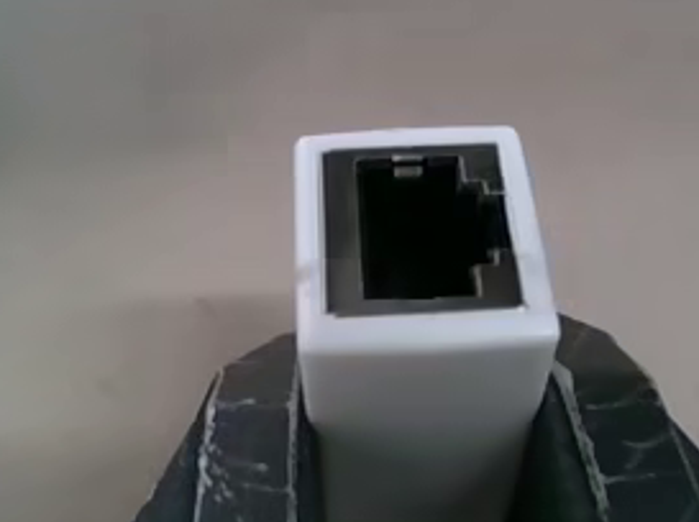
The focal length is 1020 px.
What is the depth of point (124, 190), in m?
0.121
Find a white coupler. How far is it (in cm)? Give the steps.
Position in the image: (418, 303)
Opposite edges: (301, 349), (556, 332)
Size in pixels = √((556 − 301)² + (349 − 332)²) = 256 px
Real size ≈ 1.8 cm
Depth = focal length × real size ÷ size in pixels = 1020 × 1.8 ÷ 256 = 7.2 cm
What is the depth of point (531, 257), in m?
0.076
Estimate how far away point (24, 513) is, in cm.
9.8
